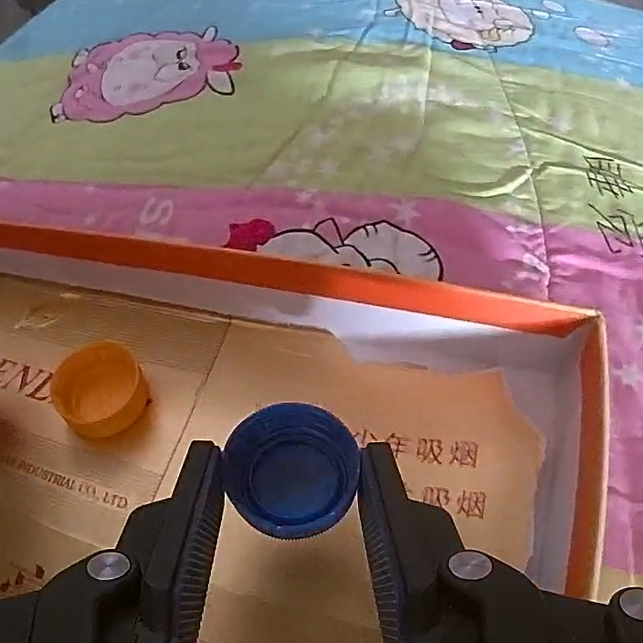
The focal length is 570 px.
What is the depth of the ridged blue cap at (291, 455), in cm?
12.8
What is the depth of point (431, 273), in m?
0.195
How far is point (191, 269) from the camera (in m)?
0.175
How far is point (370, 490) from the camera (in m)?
0.106
